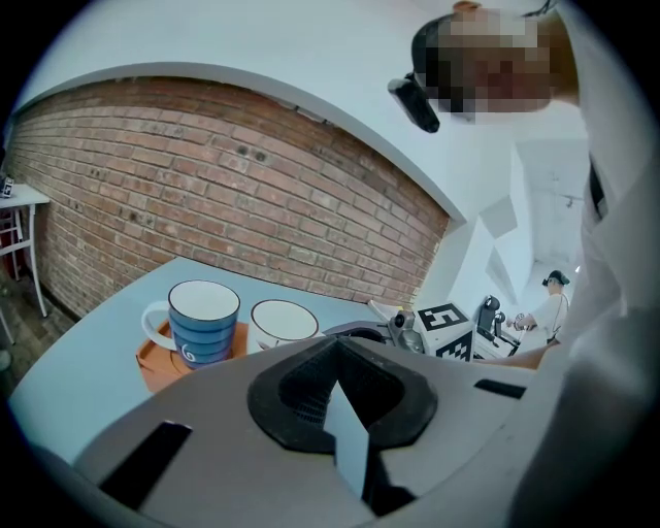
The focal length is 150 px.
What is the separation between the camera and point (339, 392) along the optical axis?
0.820 feet

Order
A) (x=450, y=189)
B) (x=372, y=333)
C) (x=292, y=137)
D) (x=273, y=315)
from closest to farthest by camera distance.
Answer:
(x=273, y=315) < (x=372, y=333) < (x=292, y=137) < (x=450, y=189)

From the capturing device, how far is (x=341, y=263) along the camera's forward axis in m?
0.683

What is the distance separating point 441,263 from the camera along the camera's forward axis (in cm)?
83.4

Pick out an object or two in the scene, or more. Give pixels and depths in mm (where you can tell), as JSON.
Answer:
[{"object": "white cup", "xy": [281, 323]}, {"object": "brick wall", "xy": [206, 195], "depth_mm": 433}, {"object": "blue striped cup", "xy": [202, 323], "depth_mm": 108}]

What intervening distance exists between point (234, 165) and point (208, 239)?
281mm

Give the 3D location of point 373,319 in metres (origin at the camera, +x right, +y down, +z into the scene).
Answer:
(0.181, 0.251, 0.658)

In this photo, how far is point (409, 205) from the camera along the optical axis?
0.721 metres

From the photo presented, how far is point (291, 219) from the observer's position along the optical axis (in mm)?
561

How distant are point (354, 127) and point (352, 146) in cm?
10.4

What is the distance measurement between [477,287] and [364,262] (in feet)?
2.972

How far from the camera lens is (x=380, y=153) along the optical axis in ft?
1.789

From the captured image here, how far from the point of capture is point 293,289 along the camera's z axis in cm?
63.3

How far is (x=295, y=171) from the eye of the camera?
0.516m

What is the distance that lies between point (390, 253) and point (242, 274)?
677 millimetres

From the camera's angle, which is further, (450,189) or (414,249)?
(414,249)

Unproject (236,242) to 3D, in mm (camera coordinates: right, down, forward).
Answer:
(-354, -74, 516)

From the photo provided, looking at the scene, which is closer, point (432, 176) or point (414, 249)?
point (432, 176)
